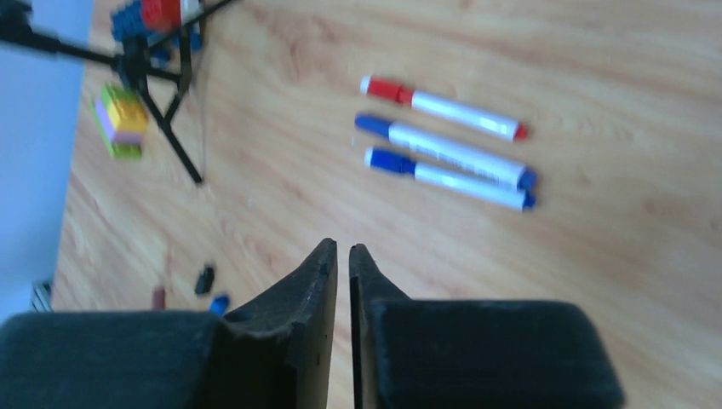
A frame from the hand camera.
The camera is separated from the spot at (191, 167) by 0.366 metres.
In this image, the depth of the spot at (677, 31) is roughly 0.165 metres.
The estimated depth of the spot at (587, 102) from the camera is 0.186 metres.
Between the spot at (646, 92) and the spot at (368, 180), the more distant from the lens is the spot at (368, 180).
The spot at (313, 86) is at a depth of 0.289 metres.
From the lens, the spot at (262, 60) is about 0.322 metres away.
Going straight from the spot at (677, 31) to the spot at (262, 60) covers 0.282 metres.
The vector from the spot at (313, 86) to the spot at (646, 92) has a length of 0.212 metres.
